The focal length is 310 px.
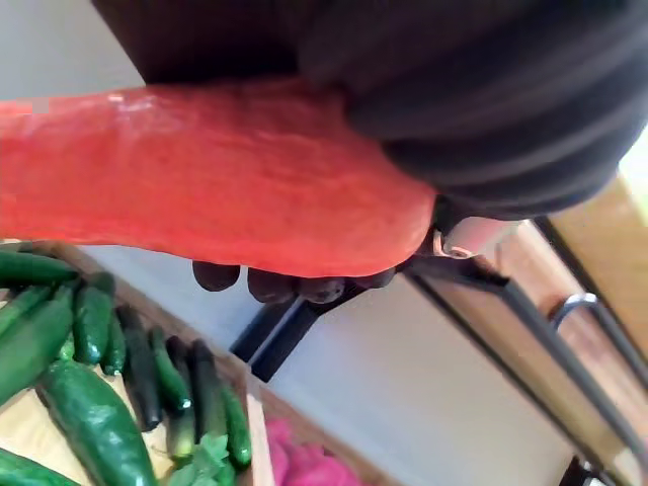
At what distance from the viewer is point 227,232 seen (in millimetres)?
88

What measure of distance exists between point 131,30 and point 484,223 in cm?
13.7

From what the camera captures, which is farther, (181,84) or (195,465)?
(195,465)

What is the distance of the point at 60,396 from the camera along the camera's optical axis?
223 mm

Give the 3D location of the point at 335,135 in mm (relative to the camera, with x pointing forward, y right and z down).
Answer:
(75, 1, -29)

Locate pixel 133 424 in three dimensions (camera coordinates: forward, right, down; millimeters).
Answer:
(237, -153, 133)

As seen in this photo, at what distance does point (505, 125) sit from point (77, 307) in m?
0.423

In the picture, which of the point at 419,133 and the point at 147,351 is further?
the point at 147,351

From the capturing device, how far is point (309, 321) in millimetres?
632

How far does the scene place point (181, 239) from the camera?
9.2cm

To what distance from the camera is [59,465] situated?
199 mm

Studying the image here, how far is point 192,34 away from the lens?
61mm

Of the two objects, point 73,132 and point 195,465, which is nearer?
point 73,132

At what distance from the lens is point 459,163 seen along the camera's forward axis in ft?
0.218

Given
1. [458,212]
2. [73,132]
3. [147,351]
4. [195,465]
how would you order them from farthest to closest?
[147,351], [195,465], [458,212], [73,132]

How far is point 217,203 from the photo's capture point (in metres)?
0.083

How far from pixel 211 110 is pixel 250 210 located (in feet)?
0.084

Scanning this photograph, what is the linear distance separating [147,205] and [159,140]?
18 mm

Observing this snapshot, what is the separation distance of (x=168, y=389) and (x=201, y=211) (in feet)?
1.065

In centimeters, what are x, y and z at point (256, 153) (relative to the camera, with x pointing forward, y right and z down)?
(7.7, -1.9, -2.5)

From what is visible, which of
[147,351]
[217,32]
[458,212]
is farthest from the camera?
[147,351]

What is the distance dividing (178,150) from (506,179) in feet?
0.261

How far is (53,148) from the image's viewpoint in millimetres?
83
